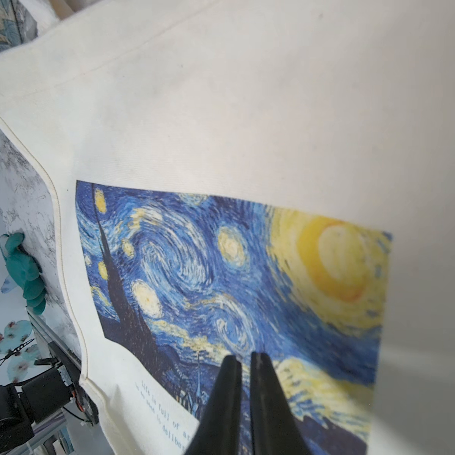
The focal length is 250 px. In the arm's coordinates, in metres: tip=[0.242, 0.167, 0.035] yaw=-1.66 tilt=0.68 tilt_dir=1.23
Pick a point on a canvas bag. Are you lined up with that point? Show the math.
Canvas bag: pixel (409, 119)
Spot straight below the gripper: (272, 336)
Gap right in the image ≈ 0.038 m
Gap up in the image ≈ 0.082 m
Image right, in the arm's axes = (cos(yaw), sin(yaw)) = (cos(-1.66), sin(-1.66)) = (-0.089, -0.996)
Image up, in the arm's axes = (-sin(yaw), cos(yaw)) = (0.996, -0.089)
Move = gap right × image right + gap up × image up = 0.038 × (-0.089, -0.996) + 0.082 × (0.996, -0.089) = (0.078, -0.045) m
Goal = tip + move = (0.242, 0.167) + (0.078, -0.045) = (0.320, 0.122) m
Distance to move = √(0.078² + (-0.045)²) = 0.090 m
Lined up (within 0.02 m)? 0.090 ≥ 0.02, so no
